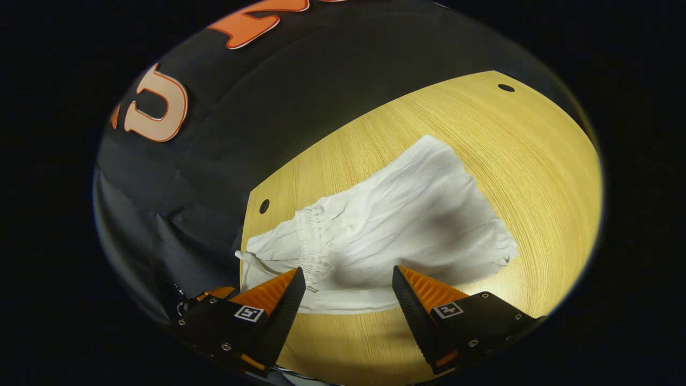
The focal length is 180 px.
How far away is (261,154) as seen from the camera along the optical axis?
1.708ft

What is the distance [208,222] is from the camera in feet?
2.41

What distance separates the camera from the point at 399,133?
0.36 metres

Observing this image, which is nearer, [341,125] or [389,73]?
[389,73]

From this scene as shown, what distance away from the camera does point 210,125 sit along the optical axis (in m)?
0.34

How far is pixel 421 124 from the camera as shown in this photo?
1.087ft

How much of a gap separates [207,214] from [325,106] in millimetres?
822

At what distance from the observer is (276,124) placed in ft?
1.41

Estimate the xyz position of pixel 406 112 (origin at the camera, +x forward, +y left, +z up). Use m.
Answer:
(0.380, -0.164, 0.253)

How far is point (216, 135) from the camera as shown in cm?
37.3

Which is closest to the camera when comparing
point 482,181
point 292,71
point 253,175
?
point 482,181

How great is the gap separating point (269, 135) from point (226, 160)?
21.2 centimetres

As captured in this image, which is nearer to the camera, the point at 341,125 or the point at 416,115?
the point at 416,115

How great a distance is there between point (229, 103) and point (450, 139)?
0.53m

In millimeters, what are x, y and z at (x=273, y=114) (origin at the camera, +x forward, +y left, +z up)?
(397, 196, 258)

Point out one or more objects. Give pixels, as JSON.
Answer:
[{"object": "elastic waist", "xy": [308, 241]}, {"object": "white trousers", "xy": [396, 225]}]

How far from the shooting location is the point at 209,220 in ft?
2.39

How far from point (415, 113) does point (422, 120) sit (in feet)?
0.14
